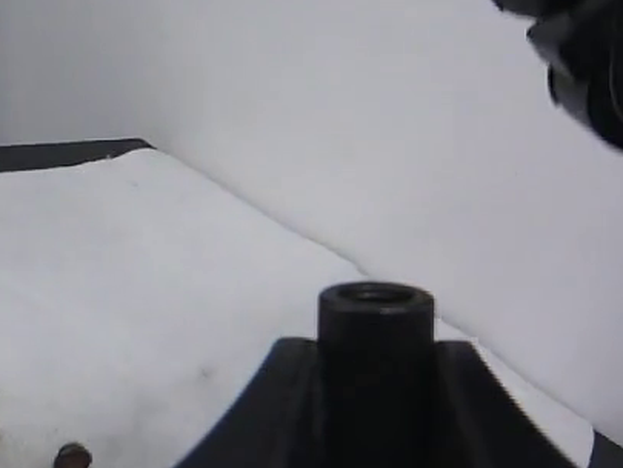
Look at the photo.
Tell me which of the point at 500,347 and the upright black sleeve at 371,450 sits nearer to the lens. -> the upright black sleeve at 371,450
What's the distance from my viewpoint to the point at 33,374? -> 0.50 m
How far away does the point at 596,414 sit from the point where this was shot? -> 0.76 m
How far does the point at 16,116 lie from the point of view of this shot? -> 1.04 m
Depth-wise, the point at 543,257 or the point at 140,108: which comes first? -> the point at 543,257
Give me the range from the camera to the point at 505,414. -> 0.09 m
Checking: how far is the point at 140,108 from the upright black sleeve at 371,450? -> 0.88 m
